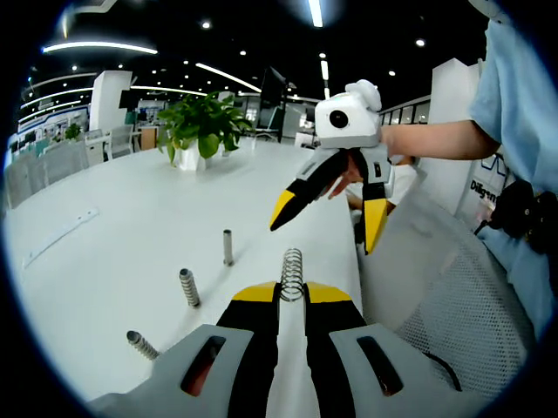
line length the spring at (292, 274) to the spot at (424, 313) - 19.0 cm
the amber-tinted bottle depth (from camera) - No amber-tinted bottle visible
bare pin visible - Y
